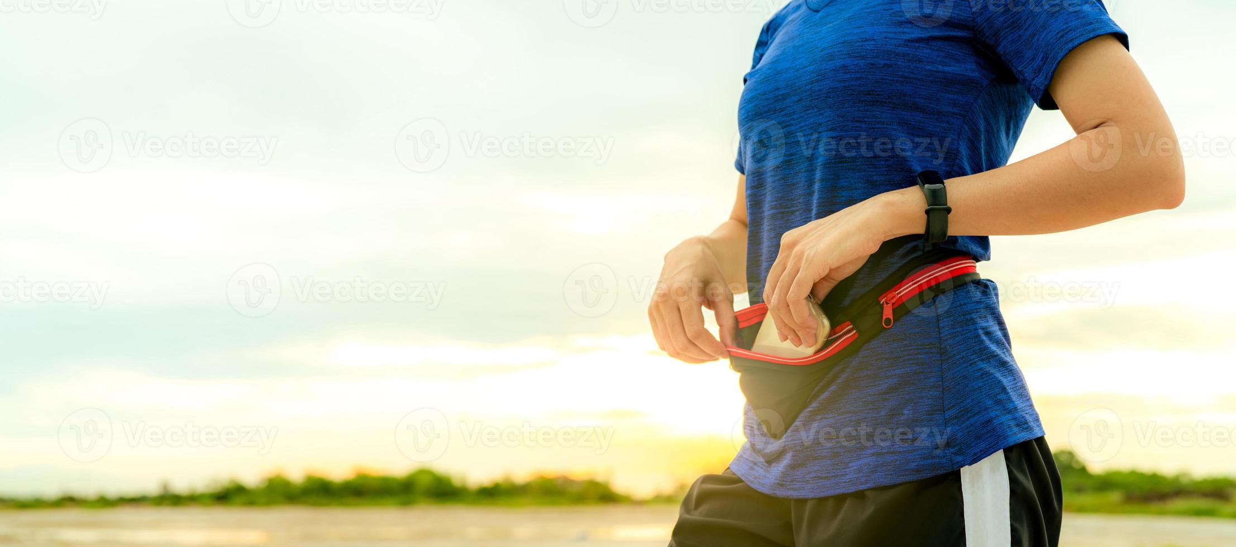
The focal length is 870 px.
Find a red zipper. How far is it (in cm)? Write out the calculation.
Location: (919, 286)
Opposite edges: (880, 312), (972, 258)
Size in the image = √((972 − 880)² + (312 − 258)²) = 107 px
Actual size ≈ 9.3 cm
Depth = focal length × actual size / size in the image = 870 × 9.3 / 107 = 75.6 cm
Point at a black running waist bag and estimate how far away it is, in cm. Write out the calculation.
Location: (844, 339)
Opposite edges: (743, 393), (968, 254)
Size in the image = √((968 − 743)² + (393 − 254)²) = 264 px
Actual size ≈ 23.5 cm
Depth = focal length × actual size / size in the image = 870 × 23.5 / 264 = 77.4 cm
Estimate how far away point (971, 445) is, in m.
0.720
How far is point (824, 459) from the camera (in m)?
0.779
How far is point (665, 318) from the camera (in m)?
0.937
